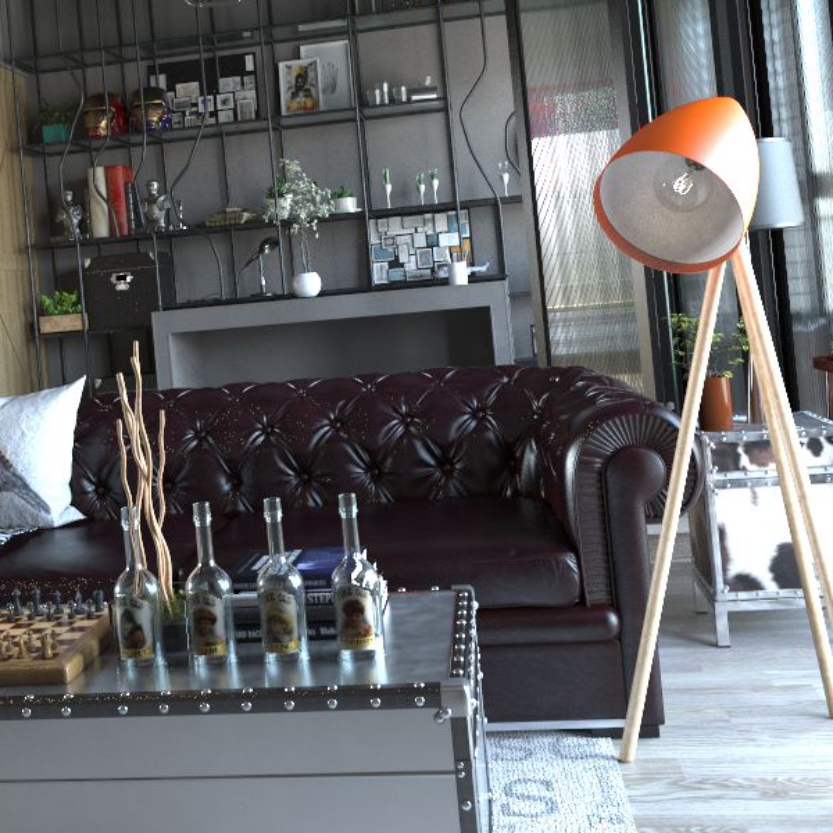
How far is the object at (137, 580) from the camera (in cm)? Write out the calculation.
Edge pixels: (131, 507), (137, 668)
Actual size: about 29.4 cm
Apparent size = sqrt((137 - 131)^2 + (668 - 507)^2) = 161 px
Focal length: about 1230 px
Depth = focal length * actual size / apparent size = 1230 * 29.4 / 161 = 224.6 cm
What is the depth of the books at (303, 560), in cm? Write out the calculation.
Edge pixels: (226, 570), (335, 567)
Actual size: about 21.7 cm
Apparent size = sqrt((335 - 226)^2 + (570 - 567)^2) = 109 px
Depth = focal length * actual size / apparent size = 1230 * 21.7 / 109 = 244.9 cm
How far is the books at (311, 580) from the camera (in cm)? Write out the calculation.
Edge pixels: (233, 590), (386, 580)
Actual size: about 30.4 cm
Apparent size = sqrt((386 - 233)^2 + (590 - 580)^2) = 153 px
Depth = focal length * actual size / apparent size = 1230 * 30.4 / 153 = 244.4 cm
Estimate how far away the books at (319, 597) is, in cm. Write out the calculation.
Edge pixels: (234, 600), (387, 587)
Actual size: about 30.3 cm
Apparent size = sqrt((387 - 234)^2 + (600 - 587)^2) = 154 px
Depth = focal length * actual size / apparent size = 1230 * 30.3 / 154 = 242.0 cm
